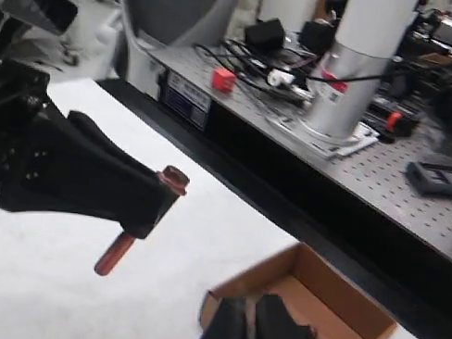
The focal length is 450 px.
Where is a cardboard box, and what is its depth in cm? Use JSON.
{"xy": [320, 300], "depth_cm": 55.5}
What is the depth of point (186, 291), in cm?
51.7
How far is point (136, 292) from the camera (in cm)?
49.8
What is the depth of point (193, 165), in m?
0.724
